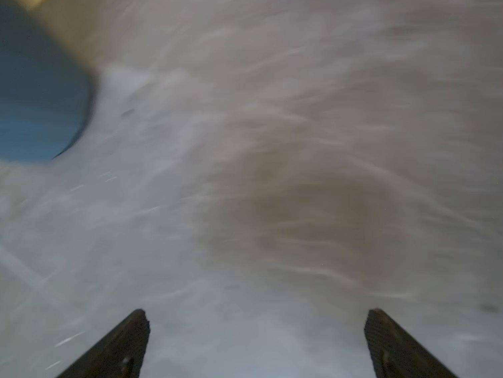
Query: I need to point straight at the blue plant pot at (0, 90). How much left/right, how much up/down?
Result: 0.153 m to the left and 0.079 m up
Query: How far away along the pointing direction is the blue plant pot at (0, 90) from the gripper fingertips?
Result: 0.083 m
